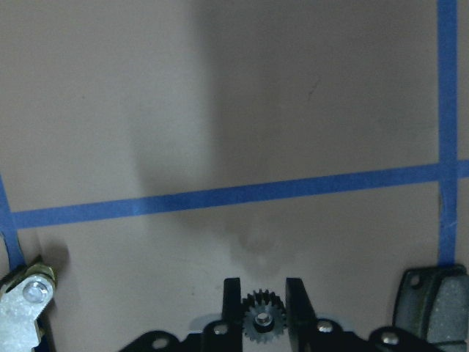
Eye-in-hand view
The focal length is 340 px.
### How far are you from the small black toothed gear? Measure from the fingertips.
Measured from the fingertips, the small black toothed gear is 10 millimetres away.

